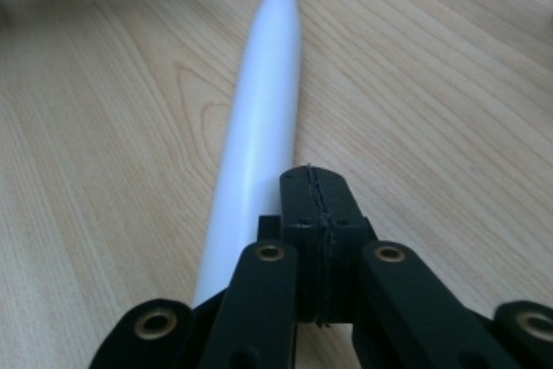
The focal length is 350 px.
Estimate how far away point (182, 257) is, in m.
0.122
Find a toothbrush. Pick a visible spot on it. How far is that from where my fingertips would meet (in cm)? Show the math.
Where the fingertips would meet: pixel (307, 194), depth ≈ 11.2 cm
Toothbrush: pixel (259, 143), depth ≈ 12.1 cm
Ahead = object depth − fingertip depth = 12.1 − 11.2 = 0.9 cm
Right of the fingertips ≈ -1.6 cm
Down from the fingertips ≈ -1.7 cm
Distance = √(ahead² + right² + down²) = √(0.9² + (-1.6)² + (-1.7)²) = 2.5 cm
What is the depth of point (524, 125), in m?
0.133
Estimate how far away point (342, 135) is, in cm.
14.0
